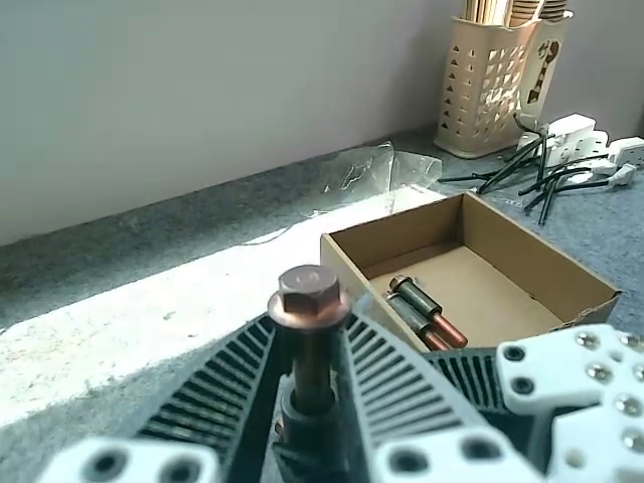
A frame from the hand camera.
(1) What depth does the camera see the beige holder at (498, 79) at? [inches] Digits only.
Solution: 21.1
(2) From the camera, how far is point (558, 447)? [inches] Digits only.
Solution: 3.7
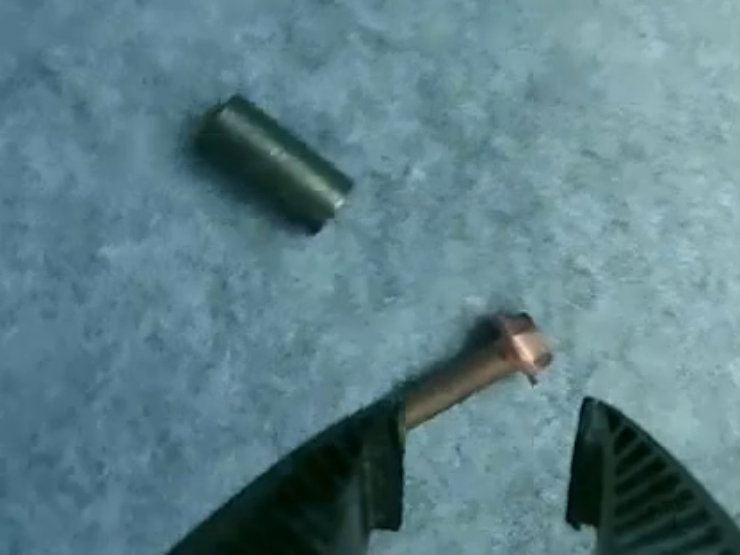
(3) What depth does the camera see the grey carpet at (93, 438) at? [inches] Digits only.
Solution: 8.3
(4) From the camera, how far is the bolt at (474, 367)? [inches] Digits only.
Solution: 8.2
